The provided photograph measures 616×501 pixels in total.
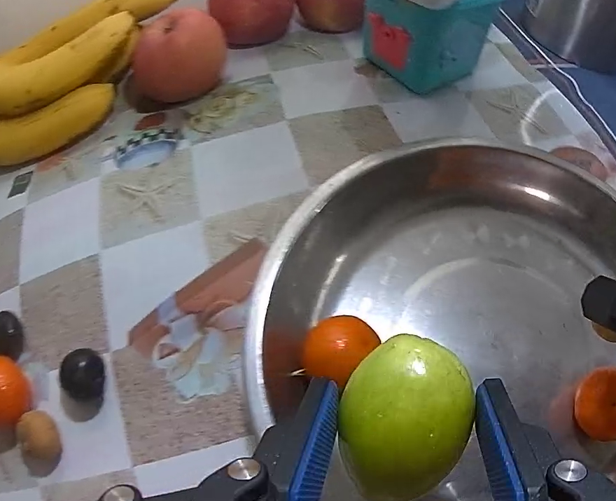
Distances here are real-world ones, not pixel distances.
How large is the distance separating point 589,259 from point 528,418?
0.105m

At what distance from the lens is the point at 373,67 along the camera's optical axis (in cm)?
31.4

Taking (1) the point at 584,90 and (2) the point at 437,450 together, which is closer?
(2) the point at 437,450

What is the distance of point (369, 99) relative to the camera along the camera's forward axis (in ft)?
0.959

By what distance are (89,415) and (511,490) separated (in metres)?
0.207

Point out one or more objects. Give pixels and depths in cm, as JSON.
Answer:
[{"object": "smooth green mango-shaped fruit", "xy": [407, 420], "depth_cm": 9.9}]

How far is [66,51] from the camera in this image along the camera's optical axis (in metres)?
0.258

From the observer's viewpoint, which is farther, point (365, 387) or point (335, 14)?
point (335, 14)

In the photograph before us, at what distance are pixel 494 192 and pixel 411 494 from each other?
182mm

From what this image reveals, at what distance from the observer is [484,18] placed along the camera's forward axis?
250 mm

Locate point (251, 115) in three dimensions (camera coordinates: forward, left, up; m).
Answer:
(0.288, 0.042, 0.093)

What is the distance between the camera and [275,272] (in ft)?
0.631

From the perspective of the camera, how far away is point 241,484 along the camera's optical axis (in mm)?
72

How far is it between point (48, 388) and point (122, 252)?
0.090 meters

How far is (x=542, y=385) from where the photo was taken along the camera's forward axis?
185 millimetres

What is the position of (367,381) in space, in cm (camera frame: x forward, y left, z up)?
(10.9, -1.5, -3.4)

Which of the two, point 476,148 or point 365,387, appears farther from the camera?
point 476,148

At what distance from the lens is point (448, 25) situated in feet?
0.780
